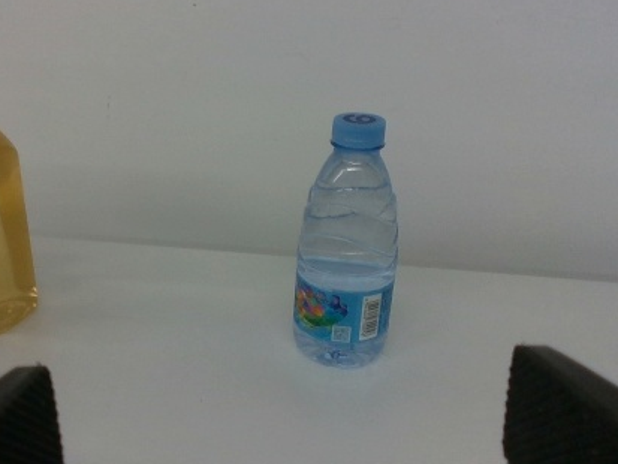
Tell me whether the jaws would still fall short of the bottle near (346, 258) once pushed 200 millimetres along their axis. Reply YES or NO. YES.
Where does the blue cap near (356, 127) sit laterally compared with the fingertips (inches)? 2.2 inches right, more or less.
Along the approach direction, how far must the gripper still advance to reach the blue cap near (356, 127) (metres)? The blue cap near (356, 127): 0.322 metres.
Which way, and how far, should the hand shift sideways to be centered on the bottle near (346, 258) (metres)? Just about 0.051 metres right.
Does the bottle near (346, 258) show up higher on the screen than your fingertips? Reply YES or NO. YES.
